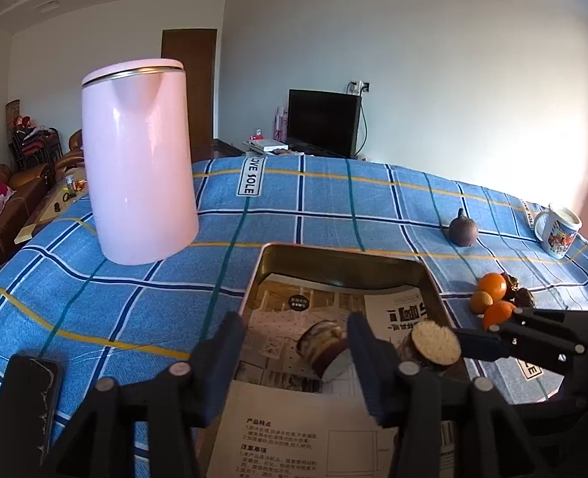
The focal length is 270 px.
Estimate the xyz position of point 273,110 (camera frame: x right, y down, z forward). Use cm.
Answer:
(-21.9, -135.8, 254.2)

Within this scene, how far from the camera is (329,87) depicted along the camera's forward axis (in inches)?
70.83

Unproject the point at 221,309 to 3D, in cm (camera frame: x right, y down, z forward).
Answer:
(-6.2, 6.0, 21.3)

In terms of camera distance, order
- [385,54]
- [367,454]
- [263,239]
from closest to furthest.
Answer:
[367,454] < [263,239] < [385,54]

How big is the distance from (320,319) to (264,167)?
276 mm

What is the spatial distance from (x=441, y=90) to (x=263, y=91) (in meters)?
2.049

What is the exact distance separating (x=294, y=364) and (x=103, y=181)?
0.808ft

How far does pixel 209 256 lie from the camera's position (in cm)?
27.9

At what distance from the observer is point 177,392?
64 millimetres

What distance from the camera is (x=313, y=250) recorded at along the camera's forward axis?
0.230m

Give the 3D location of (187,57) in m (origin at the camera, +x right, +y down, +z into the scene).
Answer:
(-1.648, -2.869, 3.163)

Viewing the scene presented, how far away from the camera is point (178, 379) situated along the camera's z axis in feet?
0.226

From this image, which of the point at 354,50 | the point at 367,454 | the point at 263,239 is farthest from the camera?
the point at 354,50

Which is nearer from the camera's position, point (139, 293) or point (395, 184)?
point (139, 293)

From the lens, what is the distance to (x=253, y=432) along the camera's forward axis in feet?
0.416

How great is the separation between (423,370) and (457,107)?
1.486 meters

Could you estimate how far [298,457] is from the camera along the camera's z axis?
0.115m

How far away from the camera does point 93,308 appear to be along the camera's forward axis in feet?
0.627

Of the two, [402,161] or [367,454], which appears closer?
[367,454]

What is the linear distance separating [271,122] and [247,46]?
125.3 cm

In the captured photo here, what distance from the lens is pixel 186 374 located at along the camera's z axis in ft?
0.234

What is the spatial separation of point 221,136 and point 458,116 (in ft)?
12.173

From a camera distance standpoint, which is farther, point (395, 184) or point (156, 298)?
point (395, 184)
